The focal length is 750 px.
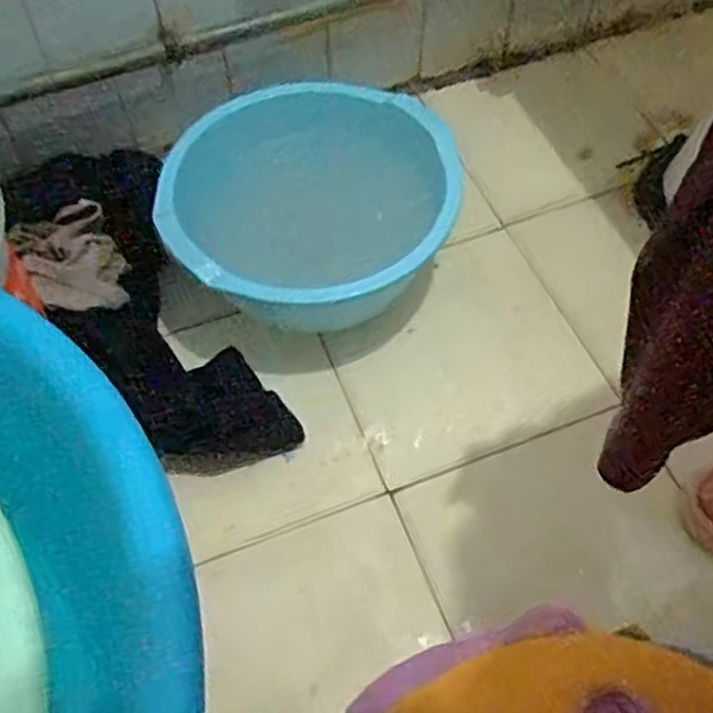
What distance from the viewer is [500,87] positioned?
1.198 metres

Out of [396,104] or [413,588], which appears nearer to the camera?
[413,588]

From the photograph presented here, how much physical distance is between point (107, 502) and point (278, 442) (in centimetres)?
55.5

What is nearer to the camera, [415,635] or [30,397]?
[30,397]

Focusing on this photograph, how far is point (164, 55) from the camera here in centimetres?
96.8

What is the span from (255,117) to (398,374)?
1.221 feet

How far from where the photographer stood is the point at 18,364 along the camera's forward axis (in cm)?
33.6

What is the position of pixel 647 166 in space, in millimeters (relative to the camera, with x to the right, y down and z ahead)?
(413, -270, 1063)

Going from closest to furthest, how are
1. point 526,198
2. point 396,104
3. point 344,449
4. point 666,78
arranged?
1. point 344,449
2. point 396,104
3. point 666,78
4. point 526,198

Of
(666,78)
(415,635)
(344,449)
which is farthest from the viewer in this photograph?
(666,78)

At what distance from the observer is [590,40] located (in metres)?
1.183

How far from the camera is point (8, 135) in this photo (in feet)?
3.295

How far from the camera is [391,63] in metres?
1.111

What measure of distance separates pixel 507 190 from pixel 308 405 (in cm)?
63.1

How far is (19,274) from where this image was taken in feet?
2.579

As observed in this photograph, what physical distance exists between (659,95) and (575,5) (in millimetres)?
192

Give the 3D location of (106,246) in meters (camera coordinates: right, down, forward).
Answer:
(-0.294, -0.128, 0.883)

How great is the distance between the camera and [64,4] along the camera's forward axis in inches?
31.25

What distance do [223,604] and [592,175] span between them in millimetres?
805

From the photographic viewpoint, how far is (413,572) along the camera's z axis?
2.623 feet

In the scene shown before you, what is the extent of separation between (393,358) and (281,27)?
449 millimetres

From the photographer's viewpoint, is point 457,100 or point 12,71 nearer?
point 12,71

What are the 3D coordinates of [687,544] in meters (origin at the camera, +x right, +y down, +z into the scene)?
(0.345, 0.196, 0.784)
